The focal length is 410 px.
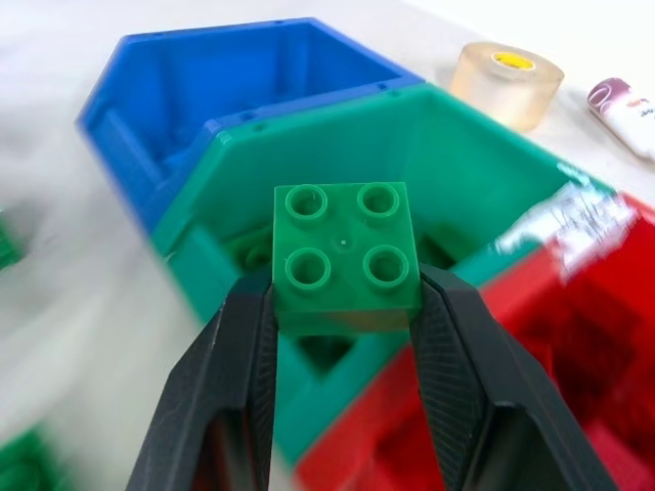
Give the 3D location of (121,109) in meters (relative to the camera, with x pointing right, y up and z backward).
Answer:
(-0.124, 0.083, -0.248)

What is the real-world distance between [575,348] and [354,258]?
0.467ft

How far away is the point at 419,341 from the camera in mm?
87

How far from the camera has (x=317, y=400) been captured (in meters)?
0.12

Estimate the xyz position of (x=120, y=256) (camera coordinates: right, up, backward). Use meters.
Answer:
(-0.115, -0.007, -0.229)

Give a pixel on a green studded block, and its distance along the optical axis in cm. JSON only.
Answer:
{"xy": [346, 256], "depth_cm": 9.3}

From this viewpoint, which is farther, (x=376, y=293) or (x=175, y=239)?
(x=175, y=239)

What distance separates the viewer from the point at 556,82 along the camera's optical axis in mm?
370

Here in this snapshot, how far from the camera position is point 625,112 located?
39.5 cm

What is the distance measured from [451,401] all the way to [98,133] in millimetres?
246

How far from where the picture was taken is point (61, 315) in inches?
7.85

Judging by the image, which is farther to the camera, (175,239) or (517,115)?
(517,115)

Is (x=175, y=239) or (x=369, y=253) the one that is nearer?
(x=369, y=253)

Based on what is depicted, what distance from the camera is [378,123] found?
218mm

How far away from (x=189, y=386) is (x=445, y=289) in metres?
0.05

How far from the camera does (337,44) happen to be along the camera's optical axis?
28.1 cm

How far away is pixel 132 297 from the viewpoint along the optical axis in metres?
0.21

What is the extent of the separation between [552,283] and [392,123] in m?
0.13
